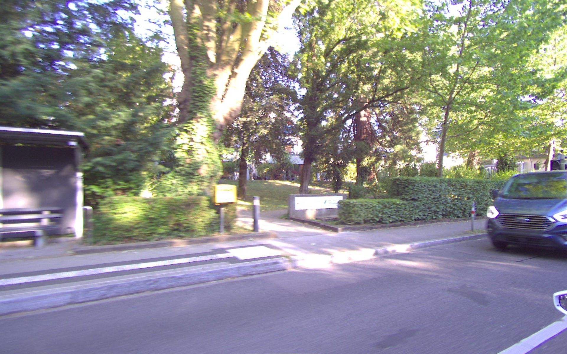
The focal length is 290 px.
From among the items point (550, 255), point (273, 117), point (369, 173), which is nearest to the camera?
point (550, 255)

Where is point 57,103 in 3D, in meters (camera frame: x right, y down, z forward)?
(-4.75, -1.51, 6.05)

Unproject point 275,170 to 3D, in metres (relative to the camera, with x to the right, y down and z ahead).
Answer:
(-1.20, -0.96, 33.97)

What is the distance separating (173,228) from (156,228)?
1.52 ft

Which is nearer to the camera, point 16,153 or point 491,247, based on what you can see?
point 16,153

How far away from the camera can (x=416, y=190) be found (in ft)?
36.3

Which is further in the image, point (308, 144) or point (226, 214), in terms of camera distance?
point (308, 144)

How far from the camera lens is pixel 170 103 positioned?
9390 millimetres

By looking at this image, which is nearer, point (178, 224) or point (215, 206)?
point (178, 224)

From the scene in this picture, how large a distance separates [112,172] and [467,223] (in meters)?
12.5

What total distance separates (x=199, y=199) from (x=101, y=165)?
2380 millimetres

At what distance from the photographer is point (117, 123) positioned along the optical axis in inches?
295

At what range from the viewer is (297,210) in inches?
476

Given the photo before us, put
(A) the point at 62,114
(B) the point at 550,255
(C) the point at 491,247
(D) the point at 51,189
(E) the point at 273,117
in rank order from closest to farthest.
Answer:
(A) the point at 62,114 < (B) the point at 550,255 < (D) the point at 51,189 < (C) the point at 491,247 < (E) the point at 273,117

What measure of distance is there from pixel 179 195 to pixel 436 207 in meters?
9.75

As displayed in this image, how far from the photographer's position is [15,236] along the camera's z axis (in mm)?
6631

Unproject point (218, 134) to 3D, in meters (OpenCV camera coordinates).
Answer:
(-2.06, -1.33, 8.91)

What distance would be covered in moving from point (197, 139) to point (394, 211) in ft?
23.6

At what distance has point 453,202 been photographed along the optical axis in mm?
12322

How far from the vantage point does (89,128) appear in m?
7.14

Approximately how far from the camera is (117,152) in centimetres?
753

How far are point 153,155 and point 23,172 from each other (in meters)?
2.75

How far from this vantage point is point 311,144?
18321 mm
